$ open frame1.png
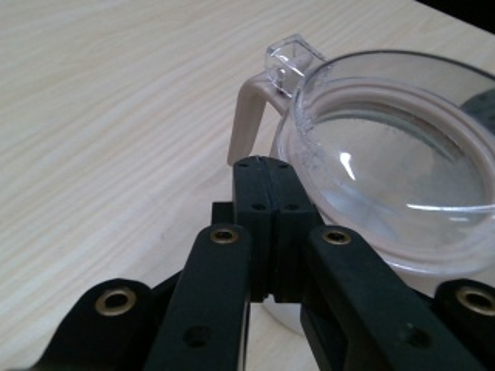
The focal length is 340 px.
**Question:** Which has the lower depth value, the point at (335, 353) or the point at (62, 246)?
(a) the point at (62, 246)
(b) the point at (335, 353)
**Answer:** b

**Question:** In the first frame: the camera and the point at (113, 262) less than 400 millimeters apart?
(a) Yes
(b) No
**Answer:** a

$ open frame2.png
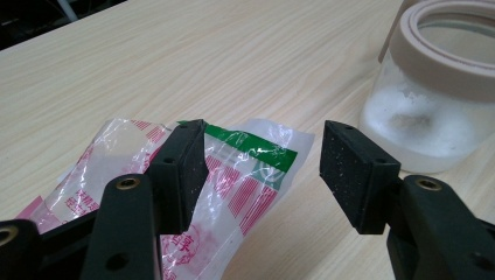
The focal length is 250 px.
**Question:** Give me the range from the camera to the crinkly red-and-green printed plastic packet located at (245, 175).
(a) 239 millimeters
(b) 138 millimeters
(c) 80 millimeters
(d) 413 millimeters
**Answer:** b

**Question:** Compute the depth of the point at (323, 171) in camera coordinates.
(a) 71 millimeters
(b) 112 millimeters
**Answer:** b

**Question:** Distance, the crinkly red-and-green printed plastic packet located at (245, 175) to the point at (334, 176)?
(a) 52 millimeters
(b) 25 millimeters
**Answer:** a

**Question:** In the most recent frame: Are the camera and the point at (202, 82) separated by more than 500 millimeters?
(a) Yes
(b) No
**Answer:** b

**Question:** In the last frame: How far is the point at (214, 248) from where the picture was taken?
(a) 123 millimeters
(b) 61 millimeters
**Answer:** a

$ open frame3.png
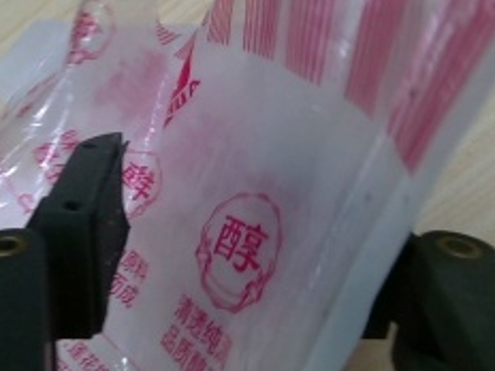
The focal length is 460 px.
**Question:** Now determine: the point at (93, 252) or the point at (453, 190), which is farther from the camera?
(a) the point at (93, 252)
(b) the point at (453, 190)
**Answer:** b

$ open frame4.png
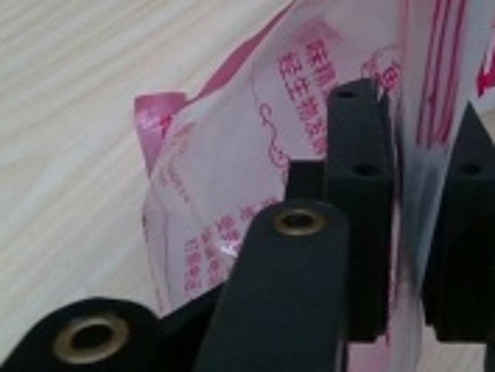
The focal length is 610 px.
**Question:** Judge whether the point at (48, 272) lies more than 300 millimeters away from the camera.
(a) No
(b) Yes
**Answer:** a

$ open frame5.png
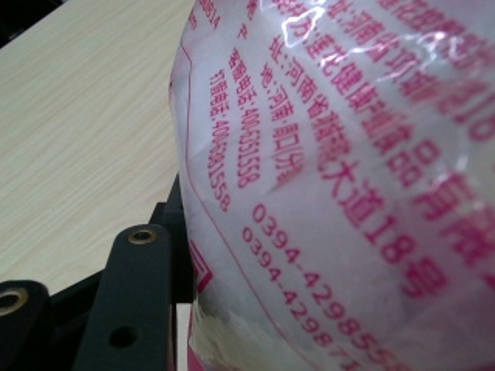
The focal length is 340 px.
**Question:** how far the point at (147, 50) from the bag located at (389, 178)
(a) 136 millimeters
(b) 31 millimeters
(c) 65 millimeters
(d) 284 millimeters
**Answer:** d

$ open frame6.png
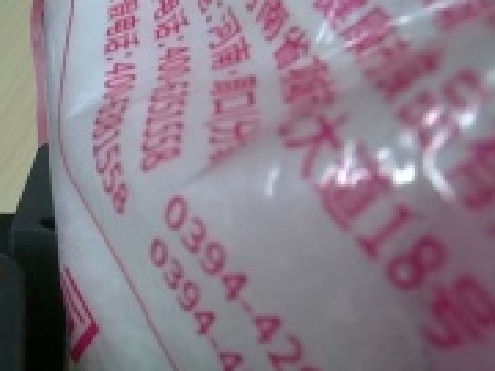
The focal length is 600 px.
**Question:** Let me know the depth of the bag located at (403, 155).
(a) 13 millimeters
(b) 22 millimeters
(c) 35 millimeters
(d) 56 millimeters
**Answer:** d

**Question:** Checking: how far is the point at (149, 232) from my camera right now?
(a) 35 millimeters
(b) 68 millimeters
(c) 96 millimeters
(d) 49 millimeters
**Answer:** b

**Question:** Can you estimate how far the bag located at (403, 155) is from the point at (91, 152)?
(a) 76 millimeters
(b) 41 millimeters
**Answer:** b

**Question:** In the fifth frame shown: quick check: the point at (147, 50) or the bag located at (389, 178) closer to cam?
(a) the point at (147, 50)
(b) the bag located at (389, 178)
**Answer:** b

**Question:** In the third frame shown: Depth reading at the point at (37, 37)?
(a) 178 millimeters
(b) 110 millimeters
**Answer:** a

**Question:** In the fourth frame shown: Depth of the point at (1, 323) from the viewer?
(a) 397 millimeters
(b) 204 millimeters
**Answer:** b

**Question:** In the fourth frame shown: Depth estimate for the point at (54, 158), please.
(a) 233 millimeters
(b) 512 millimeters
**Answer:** a

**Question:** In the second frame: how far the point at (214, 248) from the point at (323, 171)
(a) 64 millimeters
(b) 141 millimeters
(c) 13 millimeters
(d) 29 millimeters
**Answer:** a

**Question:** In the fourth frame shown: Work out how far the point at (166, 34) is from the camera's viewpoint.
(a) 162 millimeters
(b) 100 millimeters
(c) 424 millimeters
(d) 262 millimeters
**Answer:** d

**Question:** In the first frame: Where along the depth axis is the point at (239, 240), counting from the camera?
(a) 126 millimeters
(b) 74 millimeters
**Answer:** b

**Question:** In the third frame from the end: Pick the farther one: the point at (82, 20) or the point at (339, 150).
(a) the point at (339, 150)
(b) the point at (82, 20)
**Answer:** b

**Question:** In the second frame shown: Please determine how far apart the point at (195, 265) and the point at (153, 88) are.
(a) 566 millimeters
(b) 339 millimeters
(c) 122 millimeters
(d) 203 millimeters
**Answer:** d

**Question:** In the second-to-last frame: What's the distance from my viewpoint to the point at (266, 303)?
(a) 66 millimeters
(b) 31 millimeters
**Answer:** a

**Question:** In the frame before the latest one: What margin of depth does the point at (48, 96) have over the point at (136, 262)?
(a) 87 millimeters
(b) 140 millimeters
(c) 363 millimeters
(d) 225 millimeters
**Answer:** d

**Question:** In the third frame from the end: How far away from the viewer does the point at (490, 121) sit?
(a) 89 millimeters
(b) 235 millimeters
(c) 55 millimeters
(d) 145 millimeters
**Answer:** b

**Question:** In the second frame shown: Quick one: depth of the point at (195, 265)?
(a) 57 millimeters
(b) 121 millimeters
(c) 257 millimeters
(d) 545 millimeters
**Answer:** b

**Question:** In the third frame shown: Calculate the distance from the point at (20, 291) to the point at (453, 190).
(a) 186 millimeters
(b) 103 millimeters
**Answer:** b

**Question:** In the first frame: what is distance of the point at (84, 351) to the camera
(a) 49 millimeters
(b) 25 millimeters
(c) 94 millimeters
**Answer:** a

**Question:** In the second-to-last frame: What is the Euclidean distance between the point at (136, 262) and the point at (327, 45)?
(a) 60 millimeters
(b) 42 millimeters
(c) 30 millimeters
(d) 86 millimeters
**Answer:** a

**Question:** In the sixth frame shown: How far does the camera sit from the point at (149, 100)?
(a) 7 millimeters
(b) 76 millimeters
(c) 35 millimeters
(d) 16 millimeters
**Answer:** b

